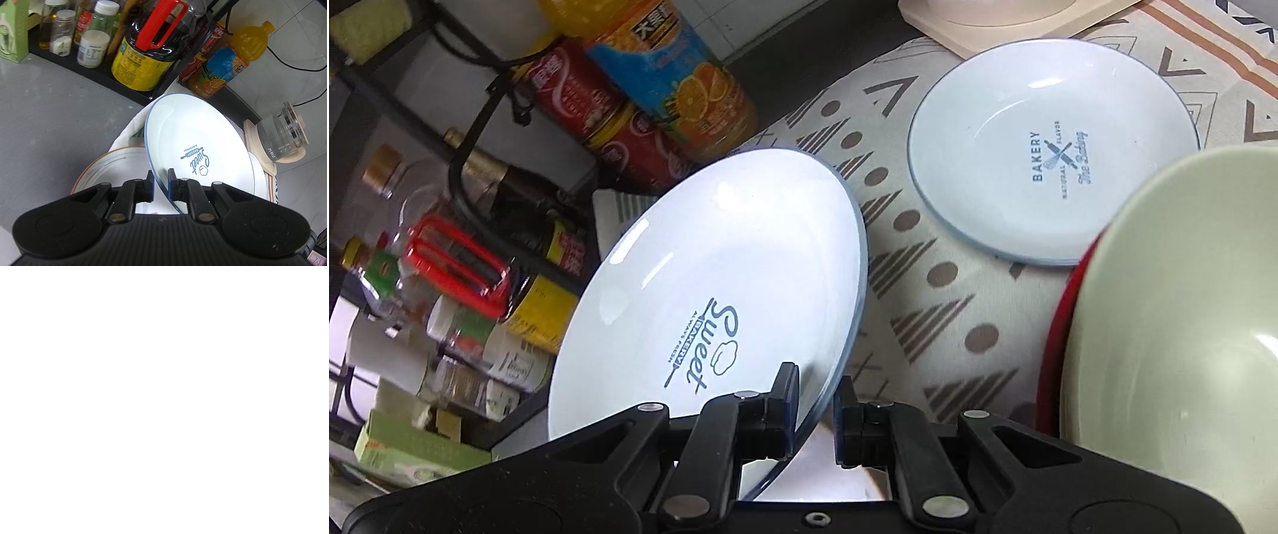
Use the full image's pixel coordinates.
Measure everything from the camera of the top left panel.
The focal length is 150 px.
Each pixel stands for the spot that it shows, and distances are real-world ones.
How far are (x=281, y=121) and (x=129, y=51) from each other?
428mm

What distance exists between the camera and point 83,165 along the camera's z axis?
0.192m

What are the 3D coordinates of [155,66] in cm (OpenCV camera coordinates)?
(-1.0, -10.9, 21.9)

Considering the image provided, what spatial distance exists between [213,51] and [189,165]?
0.293 metres

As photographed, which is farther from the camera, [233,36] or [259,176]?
[259,176]

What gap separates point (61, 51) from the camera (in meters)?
0.213

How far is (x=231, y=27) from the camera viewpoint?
10.67 inches

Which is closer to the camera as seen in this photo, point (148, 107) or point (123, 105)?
point (148, 107)

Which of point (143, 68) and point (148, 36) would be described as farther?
point (143, 68)

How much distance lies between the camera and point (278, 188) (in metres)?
0.852

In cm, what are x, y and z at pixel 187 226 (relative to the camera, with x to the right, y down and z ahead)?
(1.0, 3.7, 5.4)

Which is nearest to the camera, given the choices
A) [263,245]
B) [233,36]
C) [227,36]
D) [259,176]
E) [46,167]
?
[263,245]

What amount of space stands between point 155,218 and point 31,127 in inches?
8.93

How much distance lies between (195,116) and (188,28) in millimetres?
138

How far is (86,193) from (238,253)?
0.084 meters

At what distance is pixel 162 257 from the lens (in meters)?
0.038

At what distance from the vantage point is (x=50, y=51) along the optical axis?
20.3cm

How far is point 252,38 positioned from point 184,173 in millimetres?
310

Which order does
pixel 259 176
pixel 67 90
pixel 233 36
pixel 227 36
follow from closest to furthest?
pixel 67 90 → pixel 233 36 → pixel 227 36 → pixel 259 176

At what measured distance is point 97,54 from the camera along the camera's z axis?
0.751 feet

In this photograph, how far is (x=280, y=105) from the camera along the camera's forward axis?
0.439 metres

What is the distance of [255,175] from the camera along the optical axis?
0.376 meters

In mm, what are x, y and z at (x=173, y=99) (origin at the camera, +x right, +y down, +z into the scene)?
(16, -51, 206)
